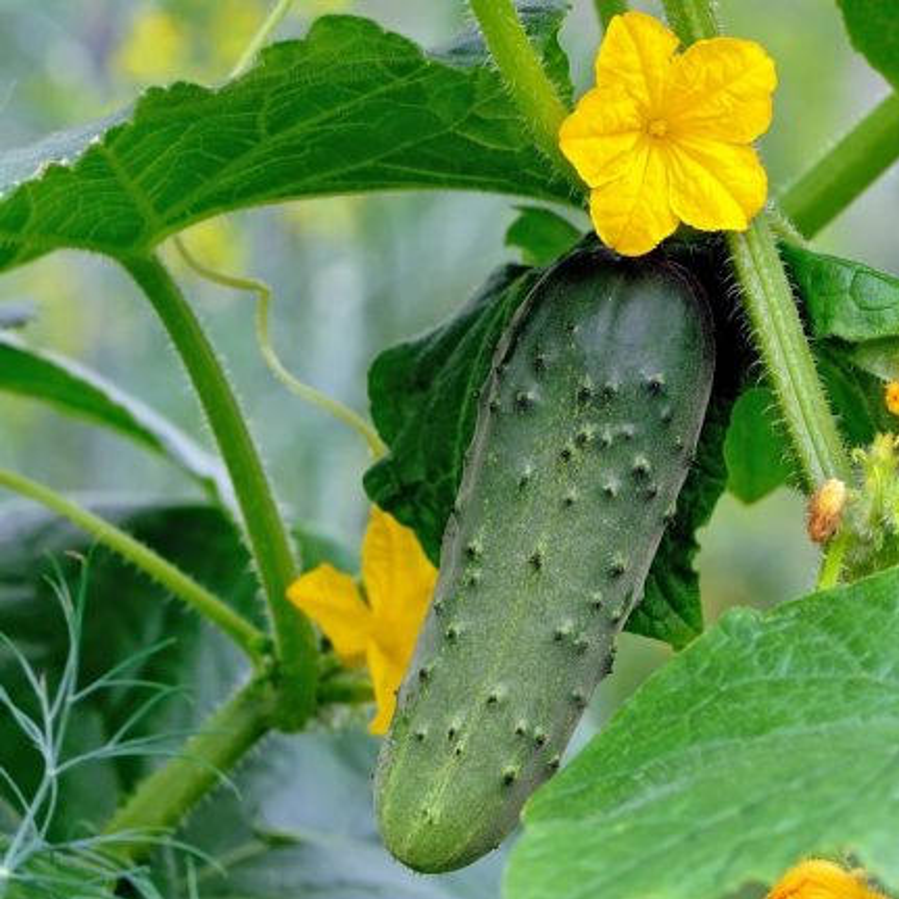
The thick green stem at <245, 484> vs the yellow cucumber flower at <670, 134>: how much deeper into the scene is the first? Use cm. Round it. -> 10 cm
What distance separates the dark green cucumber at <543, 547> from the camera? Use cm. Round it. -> 49 cm
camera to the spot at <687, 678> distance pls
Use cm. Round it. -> 44 cm
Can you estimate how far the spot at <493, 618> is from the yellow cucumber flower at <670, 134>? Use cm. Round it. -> 9 cm
